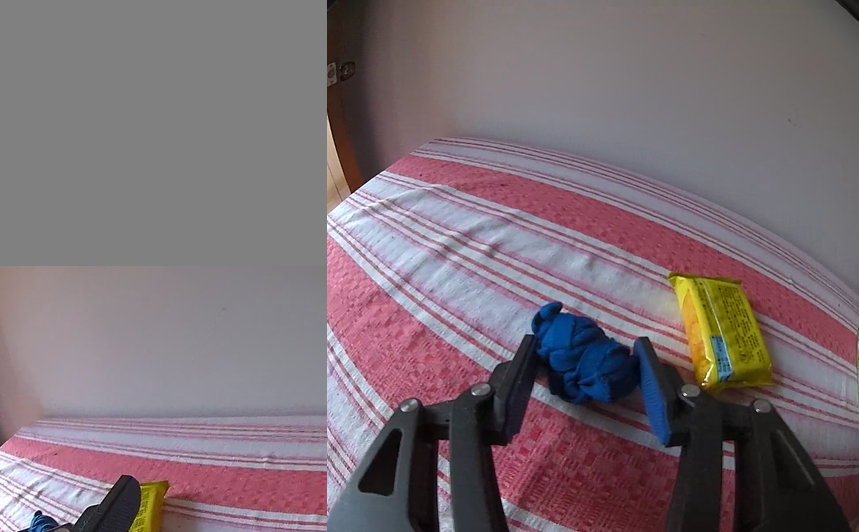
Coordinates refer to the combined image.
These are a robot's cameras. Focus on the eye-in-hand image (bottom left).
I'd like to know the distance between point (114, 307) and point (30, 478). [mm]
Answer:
266 mm
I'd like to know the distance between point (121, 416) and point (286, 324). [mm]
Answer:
285 mm
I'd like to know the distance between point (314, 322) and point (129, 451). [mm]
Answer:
263 mm
